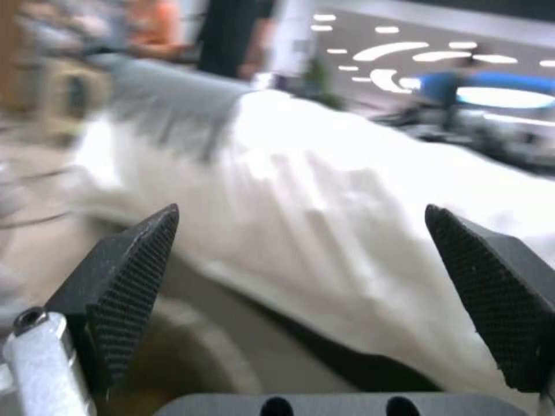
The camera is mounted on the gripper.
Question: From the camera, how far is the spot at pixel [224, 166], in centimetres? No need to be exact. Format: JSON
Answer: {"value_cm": 56}

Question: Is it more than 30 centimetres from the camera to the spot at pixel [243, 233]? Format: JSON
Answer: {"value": true}

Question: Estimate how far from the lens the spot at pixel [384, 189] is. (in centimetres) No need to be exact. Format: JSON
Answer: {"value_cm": 44}

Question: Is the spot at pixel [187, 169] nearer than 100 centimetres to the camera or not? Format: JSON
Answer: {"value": true}

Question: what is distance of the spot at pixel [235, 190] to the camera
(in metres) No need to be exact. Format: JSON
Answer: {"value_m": 0.55}

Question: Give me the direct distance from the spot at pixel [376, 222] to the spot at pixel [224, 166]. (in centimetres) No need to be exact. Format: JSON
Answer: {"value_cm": 30}

